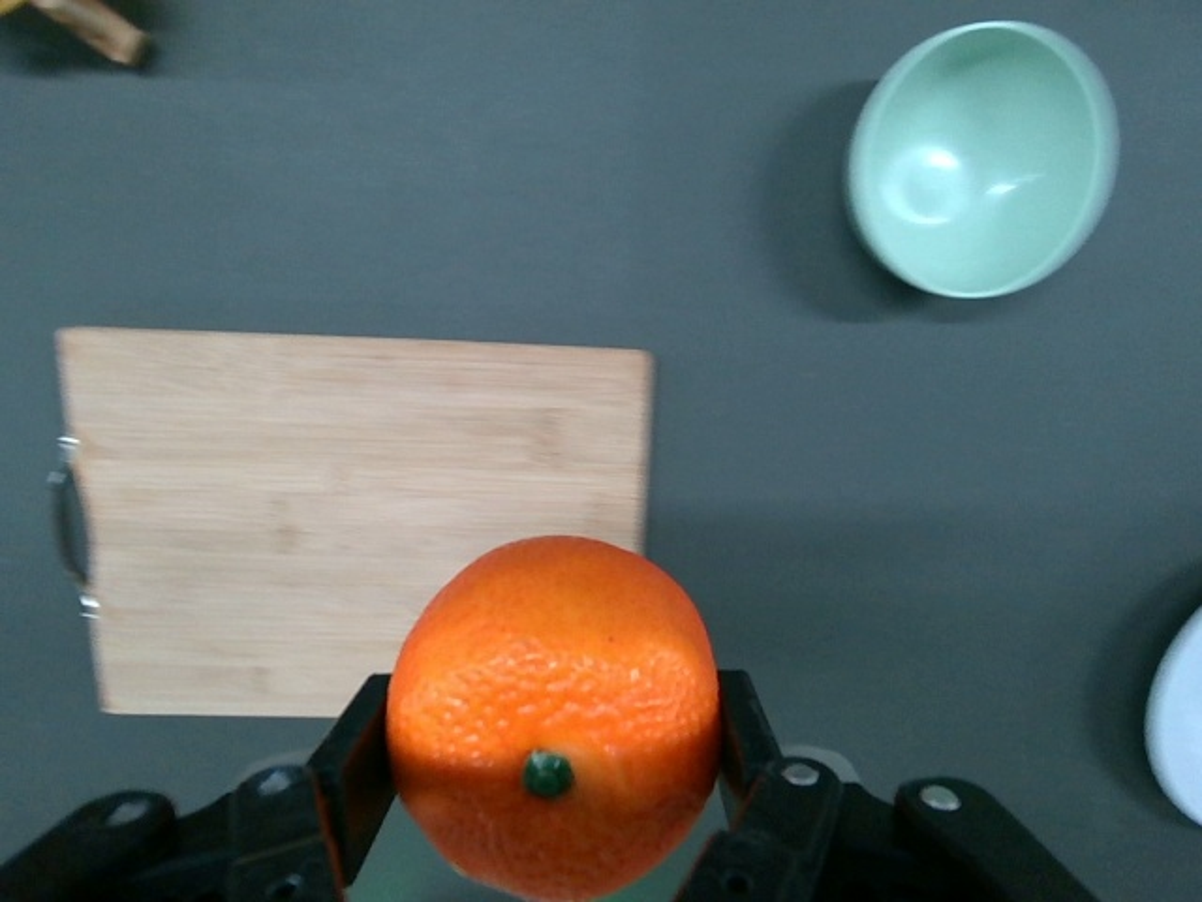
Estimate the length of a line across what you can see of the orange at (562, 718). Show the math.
True size ≈ 6.1 cm
Edge pixels: (385, 718), (718, 718)
Size in the image = 718 - 385 = 333 px
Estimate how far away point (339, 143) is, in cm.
40.3
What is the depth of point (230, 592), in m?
0.443
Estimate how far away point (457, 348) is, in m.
0.417
